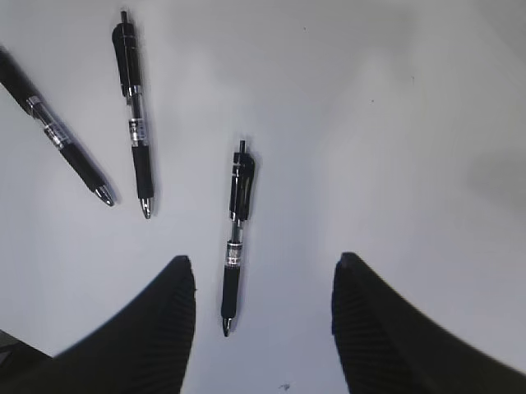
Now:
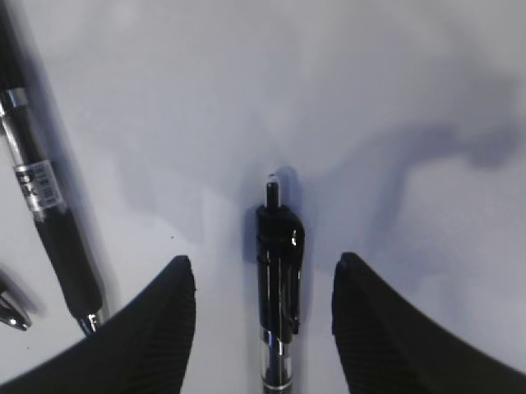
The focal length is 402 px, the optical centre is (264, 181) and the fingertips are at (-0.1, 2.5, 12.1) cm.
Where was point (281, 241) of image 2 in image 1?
[244, 164]
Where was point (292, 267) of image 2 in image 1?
[249, 178]
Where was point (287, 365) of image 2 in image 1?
[240, 234]
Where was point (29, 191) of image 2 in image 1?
[134, 130]
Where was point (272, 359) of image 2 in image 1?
[233, 228]
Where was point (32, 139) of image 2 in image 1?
[139, 108]
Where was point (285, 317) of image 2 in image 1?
[242, 204]
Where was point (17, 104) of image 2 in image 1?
[136, 92]
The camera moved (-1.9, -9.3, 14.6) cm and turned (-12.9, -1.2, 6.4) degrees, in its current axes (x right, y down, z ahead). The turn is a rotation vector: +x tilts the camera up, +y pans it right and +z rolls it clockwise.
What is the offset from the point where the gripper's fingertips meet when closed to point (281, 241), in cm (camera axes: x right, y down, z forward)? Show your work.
In image 1: (244, 164)
Lens distortion: small
Corrected for the turn = (244, 164) rotated by (12.9, 1.2, -6.4) degrees = (245, 73)
Disparity in y = 73 - 241 = -168 px
Pixels from centre = 73 - 181 = -108 px
Depth = (focal length × move down - pixels from centre × move ahead) / disparity = (402 × (-9.3) - (-108) × 14.6) / (-168) = (-3738.6 - (-1576.8)) / (-168) = -2161.8 / (-168) = 12.9 cm
Right of the camera = (x - centre x) × depth / focal length = (281 - 264) × 12.9 / 402 = 0.5 cm
Down from the camera = (y - centre y) × depth / focal length = (241 - 181) × 12.9 / 402 = 1.9 cm
Offset = (right, down, depth) - fingertips = (0.5, 1.9, 12.9) - (-0.1, 2.5, 12.1) = (0.6, -0.6, 0.8) cm
Between the fingers? maybe
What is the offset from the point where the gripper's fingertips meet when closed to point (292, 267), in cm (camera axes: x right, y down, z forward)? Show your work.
In image 1: (249, 178)
Lens distortion: small
Corrected for the turn = (249, 178) rotated by (12.9, 1.2, -6.4) degrees = (252, 87)
Disparity in y = 87 - 267 = -180 px
Pixels from centre = 87 - 181 = -94 px
Depth = (focal length × move down - pixels from centre × move ahead) / disparity = (402 × (-9.3) - (-94) × 14.6) / (-180) = (-3738.6 - (-1372.4)) / (-180) = -2366.2 / (-180) = 13.1 cm
Right of the camera = (x - centre x) × depth / focal length = (292 - 264) × 13.1 / 402 = 0.9 cm
Down from the camera = (y - centre y) × depth / focal length = (267 - 181) × 13.1 / 402 = 2.8 cm
Offset = (right, down, depth) - fingertips = (0.9, 2.8, 13.1) - (-0.1, 2.5, 12.1) = (1.0, 0.3, 1.0) cm
Between the fingers? maybe
